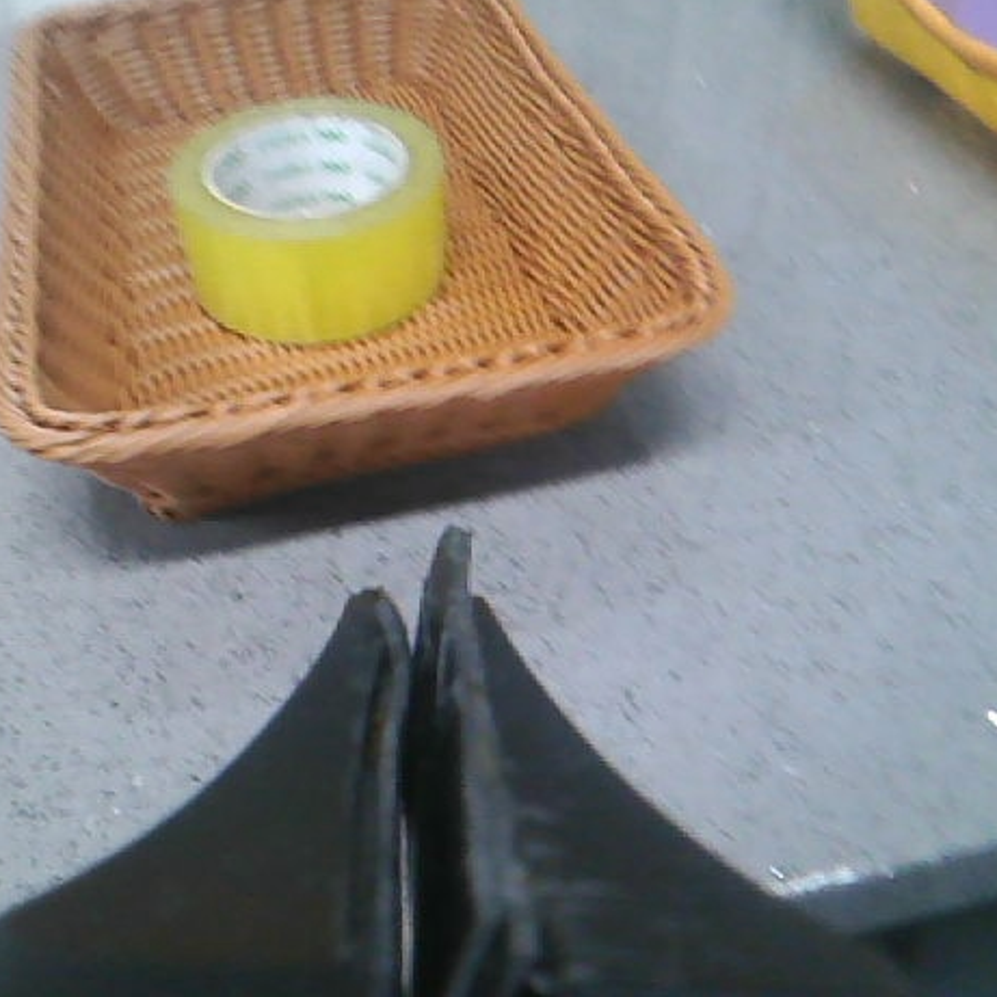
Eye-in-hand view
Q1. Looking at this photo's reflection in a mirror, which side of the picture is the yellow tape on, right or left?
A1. right

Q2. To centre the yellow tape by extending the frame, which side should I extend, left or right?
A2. left

